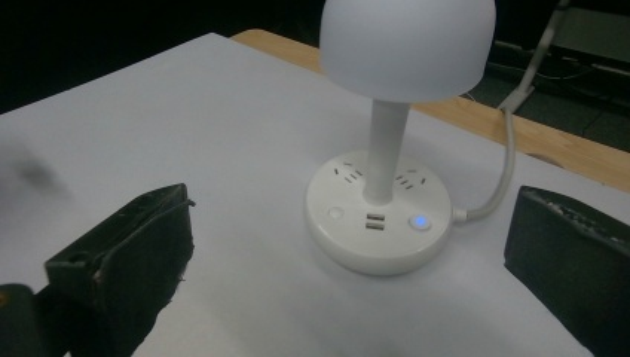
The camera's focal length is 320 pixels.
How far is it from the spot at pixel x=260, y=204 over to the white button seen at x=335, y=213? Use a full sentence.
A straight line from the spot at pixel x=260, y=204 to the white button seen at x=335, y=213 would be 80 mm long.
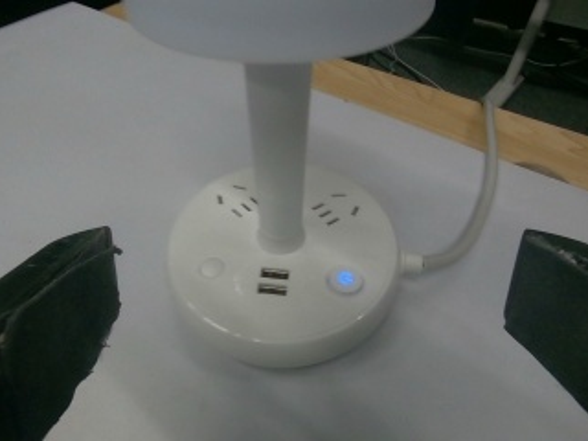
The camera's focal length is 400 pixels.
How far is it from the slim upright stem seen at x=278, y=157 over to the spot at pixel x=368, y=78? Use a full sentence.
A straight line from the slim upright stem seen at x=278, y=157 to the spot at pixel x=368, y=78 would be 286 mm long.
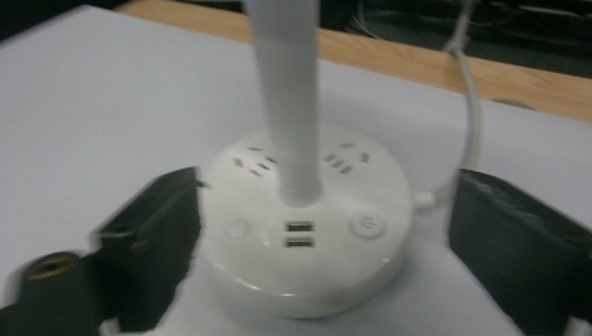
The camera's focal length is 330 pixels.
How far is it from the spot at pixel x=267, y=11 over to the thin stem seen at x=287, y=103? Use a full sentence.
A straight line from the spot at pixel x=267, y=11 to the thin stem seen at x=287, y=103 would be 34 mm long.
